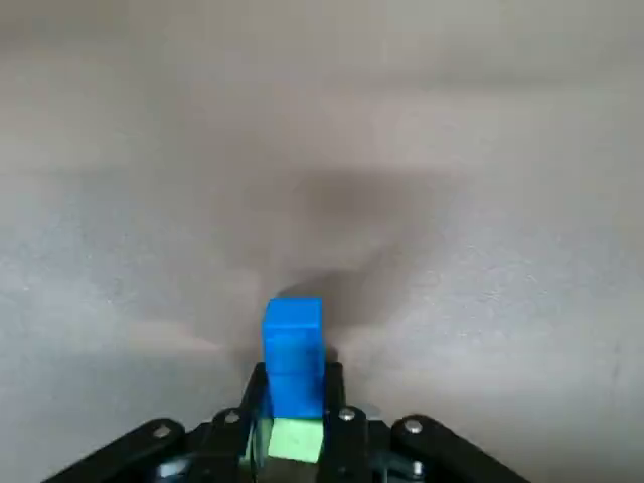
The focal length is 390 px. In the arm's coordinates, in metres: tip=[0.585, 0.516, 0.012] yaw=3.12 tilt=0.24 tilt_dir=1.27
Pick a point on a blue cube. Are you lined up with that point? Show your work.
Blue cube: at (292, 346)
Where the gripper would land: (301, 379)
Error right in the image ≈ 0.000 m
Error up in the image ≈ 0.029 m
Image right, in the arm's axes = (cos(yaw), sin(yaw)) = (cos(3.12), sin(3.12)) = (-1.000, 0.022)
Image up, in the arm's axes = (-sin(yaw), cos(yaw)) = (-0.022, -1.000)
Move = error right × image right + error up × image up = 0.000 × (-1.000, 0.022) + 0.029 × (-0.022, -1.000) = (-0.001, -0.029) m
Target = tip + move = (0.585, 0.516) + (-0.001, -0.029) = (0.584, 0.487) m
Distance to move = √((-0.001)² + (-0.029)²) = 0.029 m
Lined up (within 0.02 m)? 0.029 ≥ 0.02, so no
